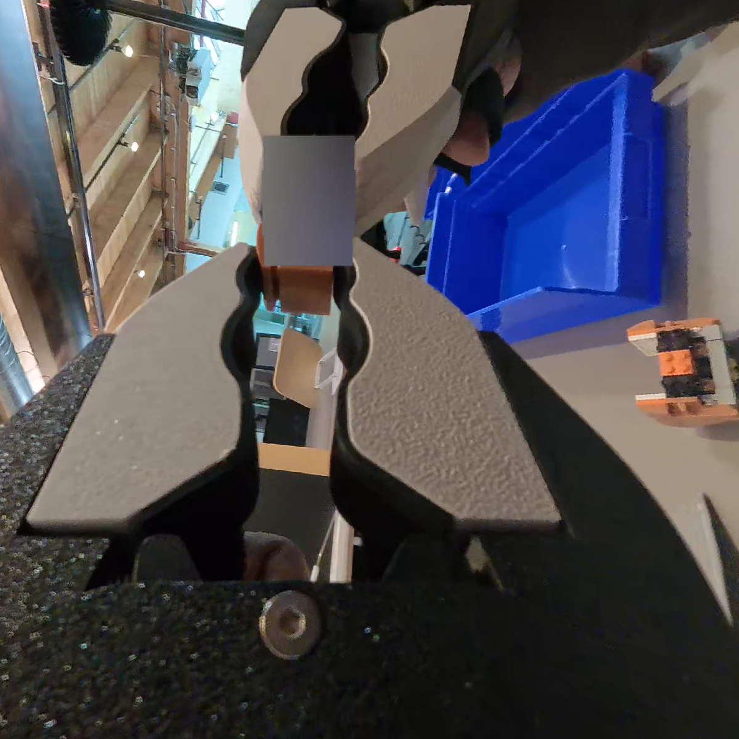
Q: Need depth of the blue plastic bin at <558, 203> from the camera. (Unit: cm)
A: 58.6 cm
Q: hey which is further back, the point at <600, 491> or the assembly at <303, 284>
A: the assembly at <303, 284>
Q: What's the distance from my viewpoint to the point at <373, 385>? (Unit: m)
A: 0.085 m
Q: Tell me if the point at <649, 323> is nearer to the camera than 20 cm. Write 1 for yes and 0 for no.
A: 0
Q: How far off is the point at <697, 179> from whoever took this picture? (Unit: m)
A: 0.410 m
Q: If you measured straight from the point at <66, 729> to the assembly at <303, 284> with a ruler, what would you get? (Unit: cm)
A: 8.7 cm
